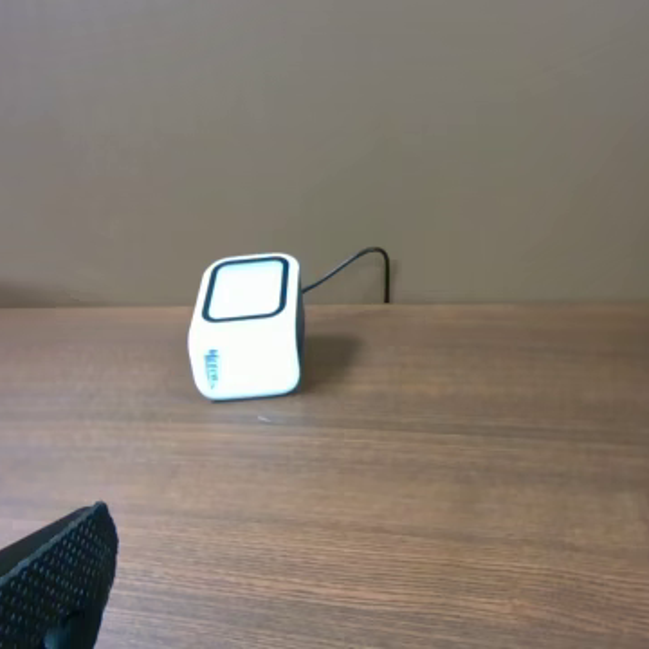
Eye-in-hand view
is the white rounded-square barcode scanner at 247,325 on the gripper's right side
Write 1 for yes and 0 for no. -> 0
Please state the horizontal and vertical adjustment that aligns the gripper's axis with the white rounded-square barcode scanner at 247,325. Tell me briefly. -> Go 12.5 centimetres left and 13.1 centimetres down.
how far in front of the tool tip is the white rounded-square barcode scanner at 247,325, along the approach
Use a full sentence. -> The forward distance from the fingertips along the gripper's axis to the white rounded-square barcode scanner at 247,325 is 36.5 centimetres.
